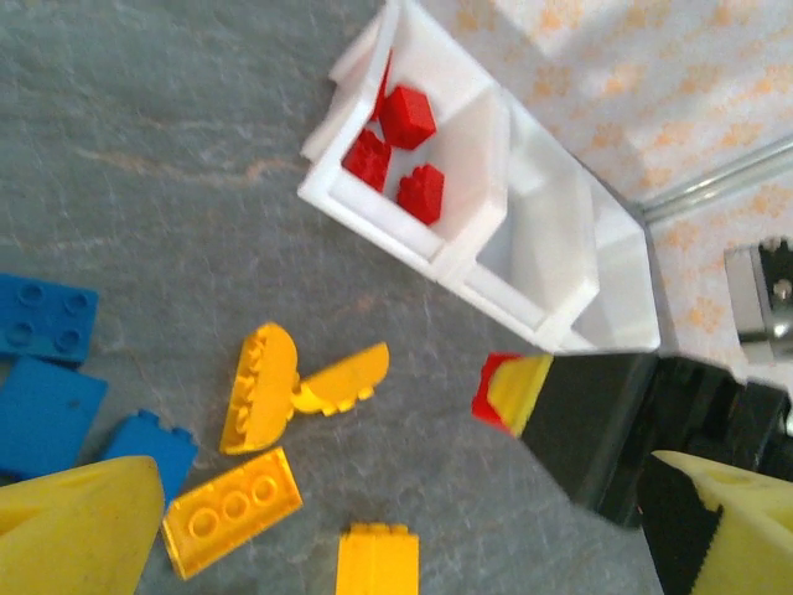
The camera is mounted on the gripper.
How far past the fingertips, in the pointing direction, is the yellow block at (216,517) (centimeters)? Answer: That'd be 8.5 centimeters.
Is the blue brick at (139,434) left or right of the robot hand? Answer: Confirmed: left.
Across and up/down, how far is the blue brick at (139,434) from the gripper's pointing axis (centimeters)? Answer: Shift 10.4 centimeters left and 6.2 centimeters down.
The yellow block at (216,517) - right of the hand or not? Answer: No
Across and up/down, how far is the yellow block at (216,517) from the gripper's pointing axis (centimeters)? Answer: Move 8.2 centimeters left and 11.4 centimeters down.
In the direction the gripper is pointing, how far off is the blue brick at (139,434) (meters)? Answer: 0.081 meters or so.
